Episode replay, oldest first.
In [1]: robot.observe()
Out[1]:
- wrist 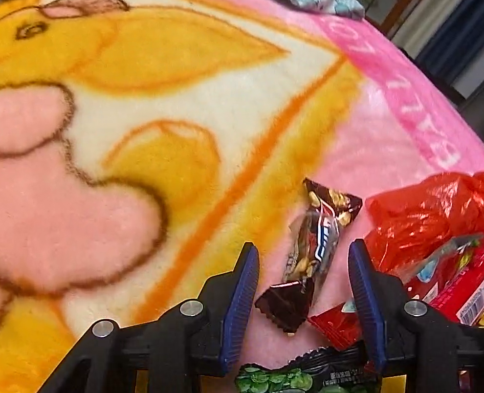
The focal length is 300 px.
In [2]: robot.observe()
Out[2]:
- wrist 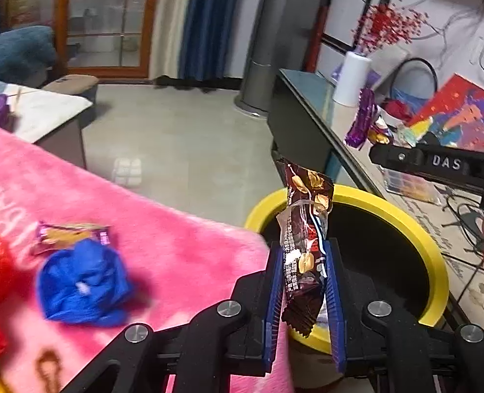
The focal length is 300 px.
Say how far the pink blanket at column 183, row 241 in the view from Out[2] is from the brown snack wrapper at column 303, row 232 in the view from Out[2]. 165 millimeters.
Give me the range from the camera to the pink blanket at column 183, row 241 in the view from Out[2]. 266 millimeters.
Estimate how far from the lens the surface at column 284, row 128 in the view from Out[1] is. 174 millimeters.
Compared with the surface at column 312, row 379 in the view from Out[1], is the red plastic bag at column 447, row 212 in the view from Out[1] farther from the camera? Yes.
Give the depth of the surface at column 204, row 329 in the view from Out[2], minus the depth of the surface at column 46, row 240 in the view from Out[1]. -30 millimeters.
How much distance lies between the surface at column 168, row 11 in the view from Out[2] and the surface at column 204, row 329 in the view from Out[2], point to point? 2085 millimeters.
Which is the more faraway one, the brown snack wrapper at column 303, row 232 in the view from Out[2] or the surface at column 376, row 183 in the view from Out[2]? The surface at column 376, row 183 in the view from Out[2].
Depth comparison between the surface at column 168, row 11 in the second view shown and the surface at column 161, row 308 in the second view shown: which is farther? The surface at column 168, row 11 in the second view shown.
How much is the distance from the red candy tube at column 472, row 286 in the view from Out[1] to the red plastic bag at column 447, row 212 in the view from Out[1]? 44 millimeters.
